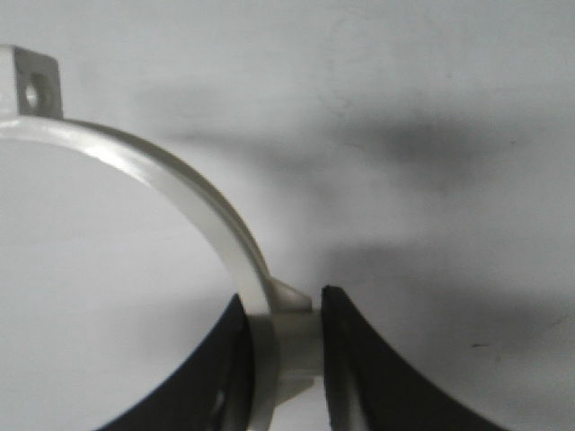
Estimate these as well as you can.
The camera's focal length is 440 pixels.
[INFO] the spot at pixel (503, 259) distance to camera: 18.9 centimetres
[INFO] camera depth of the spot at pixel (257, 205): 18.8 centimetres
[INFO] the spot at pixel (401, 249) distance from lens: 18.9 centimetres
